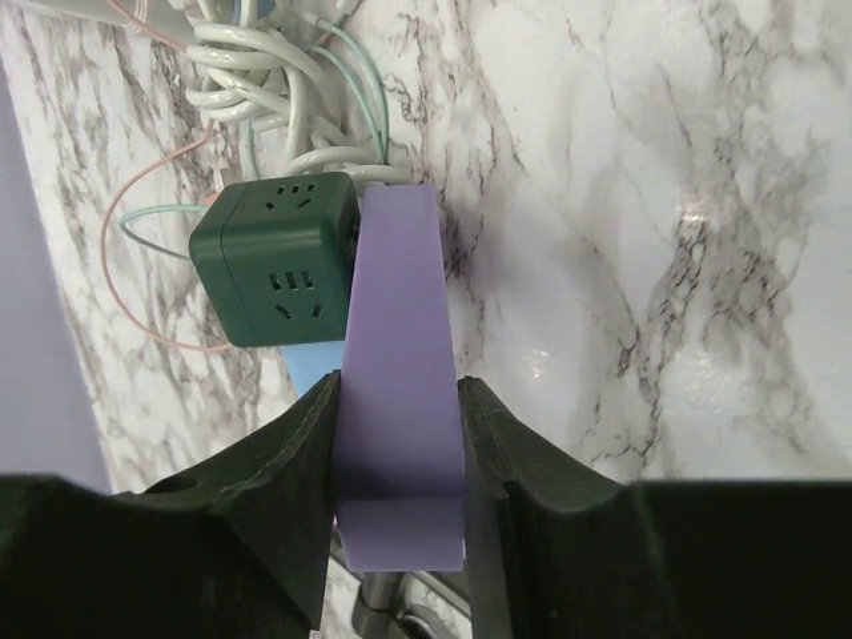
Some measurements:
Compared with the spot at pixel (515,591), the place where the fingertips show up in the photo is higher.
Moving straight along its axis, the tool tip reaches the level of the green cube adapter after 6.3 centimeters.
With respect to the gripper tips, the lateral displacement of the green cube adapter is 5.0 centimeters left.
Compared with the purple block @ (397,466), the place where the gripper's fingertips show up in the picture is higher.
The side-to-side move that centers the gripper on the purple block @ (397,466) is 0.1 centimeters left.
